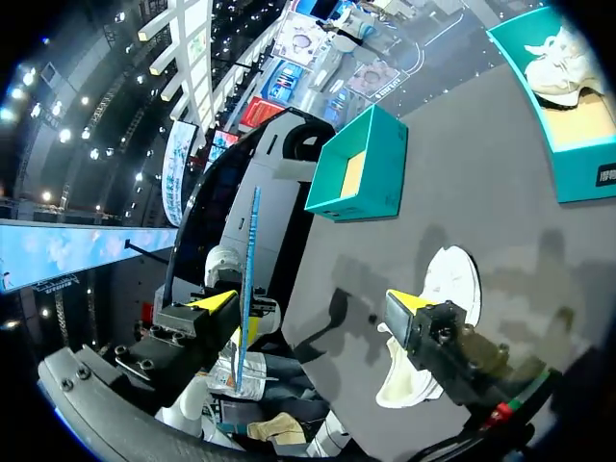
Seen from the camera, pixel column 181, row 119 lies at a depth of 5.33 m.
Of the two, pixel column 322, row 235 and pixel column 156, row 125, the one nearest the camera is pixel column 322, row 235.
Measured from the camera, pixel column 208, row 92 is 5.77 m away.
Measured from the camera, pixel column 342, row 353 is 0.51 m away.
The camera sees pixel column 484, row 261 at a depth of 0.25 m.
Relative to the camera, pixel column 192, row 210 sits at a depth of 2.38 m.
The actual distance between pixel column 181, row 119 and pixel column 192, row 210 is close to 5.35 m.
